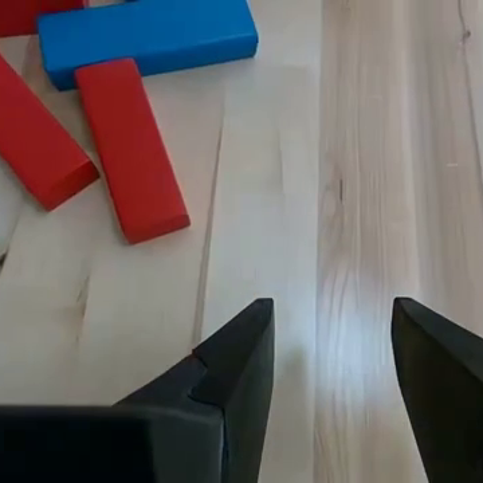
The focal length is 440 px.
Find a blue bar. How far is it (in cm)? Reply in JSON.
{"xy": [150, 38], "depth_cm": 18.5}
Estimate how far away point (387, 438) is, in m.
0.160
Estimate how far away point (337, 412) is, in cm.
16.1
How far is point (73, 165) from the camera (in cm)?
16.3
